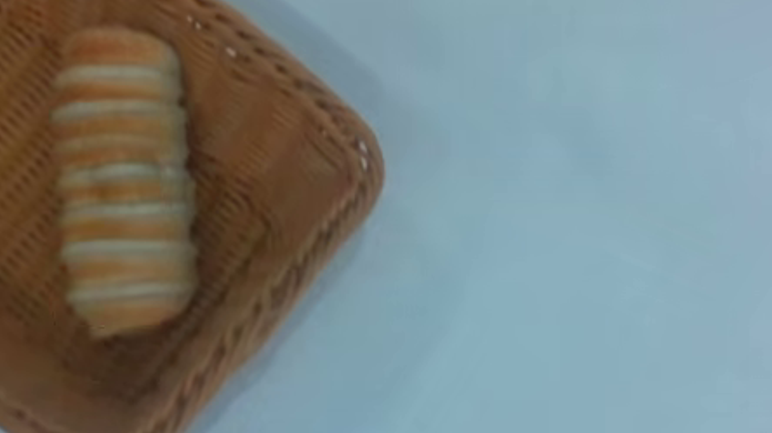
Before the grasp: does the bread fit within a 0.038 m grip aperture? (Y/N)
N.
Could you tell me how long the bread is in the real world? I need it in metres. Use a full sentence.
A ruler laid along the bread would read about 0.14 m.
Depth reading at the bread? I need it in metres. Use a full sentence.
Along the camera's viewing axis, the bread is 0.48 m out.
